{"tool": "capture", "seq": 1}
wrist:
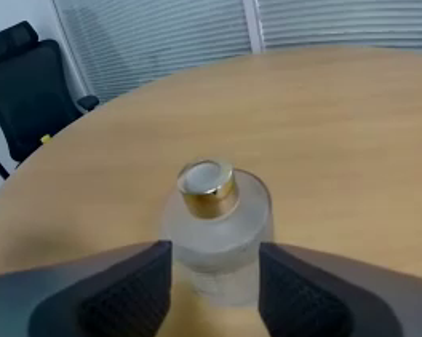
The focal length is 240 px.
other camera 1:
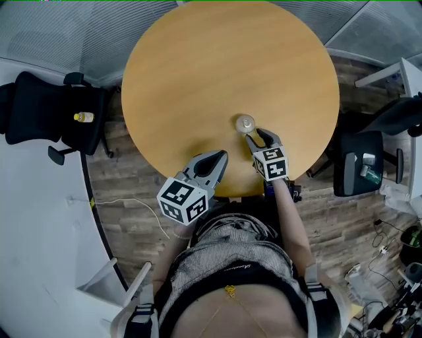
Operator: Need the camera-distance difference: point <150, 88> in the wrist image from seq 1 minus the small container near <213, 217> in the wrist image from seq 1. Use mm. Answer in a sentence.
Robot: It's 518mm deeper.
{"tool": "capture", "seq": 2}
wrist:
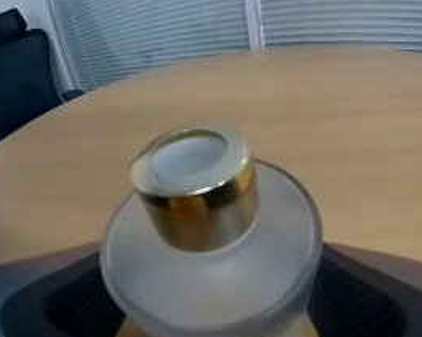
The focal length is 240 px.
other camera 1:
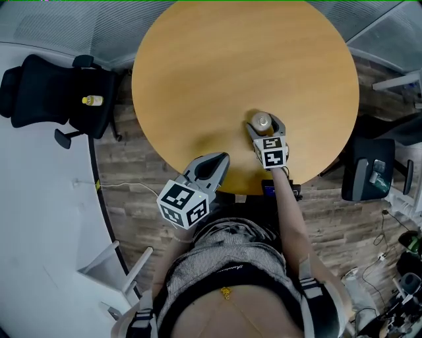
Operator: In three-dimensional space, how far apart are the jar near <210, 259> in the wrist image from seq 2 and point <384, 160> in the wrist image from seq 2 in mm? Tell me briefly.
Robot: roughly 193mm
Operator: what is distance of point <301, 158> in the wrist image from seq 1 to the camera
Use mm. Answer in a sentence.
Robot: It's 270mm away.
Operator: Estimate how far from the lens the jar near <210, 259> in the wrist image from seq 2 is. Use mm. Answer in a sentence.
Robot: Its depth is about 68mm.
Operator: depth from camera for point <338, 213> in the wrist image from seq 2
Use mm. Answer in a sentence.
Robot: That's 155mm.
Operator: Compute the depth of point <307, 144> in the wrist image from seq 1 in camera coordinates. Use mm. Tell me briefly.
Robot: Roughly 288mm.
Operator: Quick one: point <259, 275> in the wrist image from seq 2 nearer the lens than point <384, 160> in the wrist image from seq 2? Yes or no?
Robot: yes
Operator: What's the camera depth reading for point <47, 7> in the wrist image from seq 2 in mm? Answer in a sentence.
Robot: Its depth is about 952mm.
